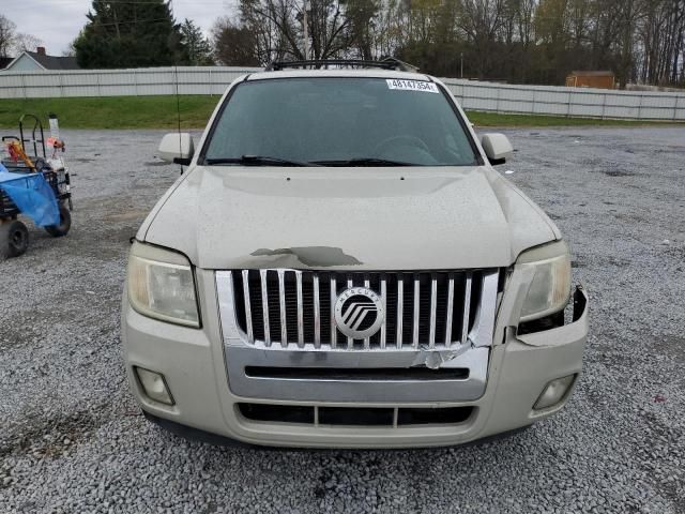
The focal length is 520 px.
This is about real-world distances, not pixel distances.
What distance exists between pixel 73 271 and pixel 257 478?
3.72 meters

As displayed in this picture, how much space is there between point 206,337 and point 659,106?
32.7 metres

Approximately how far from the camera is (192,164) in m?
3.10

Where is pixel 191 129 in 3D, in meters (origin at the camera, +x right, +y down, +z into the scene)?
(-6.41, -5.41, 22.19)

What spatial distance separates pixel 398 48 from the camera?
5569 centimetres

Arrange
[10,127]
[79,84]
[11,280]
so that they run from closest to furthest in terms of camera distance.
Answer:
[11,280]
[10,127]
[79,84]

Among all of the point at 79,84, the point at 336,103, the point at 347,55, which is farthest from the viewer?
the point at 347,55

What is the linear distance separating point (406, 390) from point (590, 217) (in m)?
6.42

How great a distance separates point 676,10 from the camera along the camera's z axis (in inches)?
1880

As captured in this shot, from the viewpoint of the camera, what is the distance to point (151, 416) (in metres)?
2.18

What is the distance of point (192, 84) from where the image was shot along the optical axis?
97.8ft

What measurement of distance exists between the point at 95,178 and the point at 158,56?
1594 inches

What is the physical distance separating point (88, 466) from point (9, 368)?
1.30 m

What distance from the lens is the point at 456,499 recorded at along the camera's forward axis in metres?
2.25

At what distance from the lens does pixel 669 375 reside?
3.29 meters

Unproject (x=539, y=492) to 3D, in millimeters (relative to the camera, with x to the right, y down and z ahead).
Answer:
(863, 1027, 2293)

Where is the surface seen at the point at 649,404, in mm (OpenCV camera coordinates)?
(1736, 833, 2969)

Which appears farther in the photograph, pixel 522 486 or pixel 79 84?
pixel 79 84

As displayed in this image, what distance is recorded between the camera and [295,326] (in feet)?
6.35

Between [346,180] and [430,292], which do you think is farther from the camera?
[346,180]

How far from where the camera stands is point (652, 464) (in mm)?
2477

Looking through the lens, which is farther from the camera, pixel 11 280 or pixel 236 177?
pixel 11 280

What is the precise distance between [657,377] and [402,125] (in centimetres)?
223
